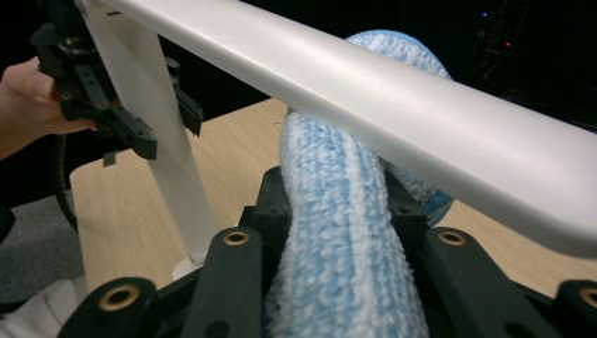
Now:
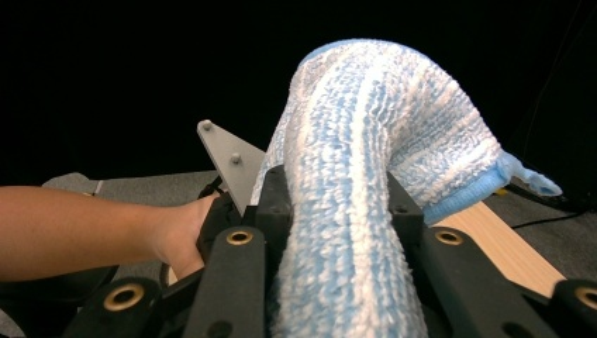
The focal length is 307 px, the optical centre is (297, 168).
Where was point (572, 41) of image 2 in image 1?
out of view
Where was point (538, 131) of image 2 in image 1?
hidden
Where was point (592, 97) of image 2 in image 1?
[438, 15]
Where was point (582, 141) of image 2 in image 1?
[443, 54]
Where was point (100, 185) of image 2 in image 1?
out of view
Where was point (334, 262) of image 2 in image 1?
moved
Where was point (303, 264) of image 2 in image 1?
moved
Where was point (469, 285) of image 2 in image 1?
on the gripper
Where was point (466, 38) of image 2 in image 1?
out of view
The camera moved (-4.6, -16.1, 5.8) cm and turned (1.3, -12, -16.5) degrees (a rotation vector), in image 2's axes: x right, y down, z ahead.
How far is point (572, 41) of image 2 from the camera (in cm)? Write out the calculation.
Match in image 1: out of view, so can't triangulate
Depth ≈ 123.0 cm
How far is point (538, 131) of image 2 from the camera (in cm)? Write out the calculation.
Match in image 1: hidden, so can't triangulate
Depth ≈ 146.0 cm
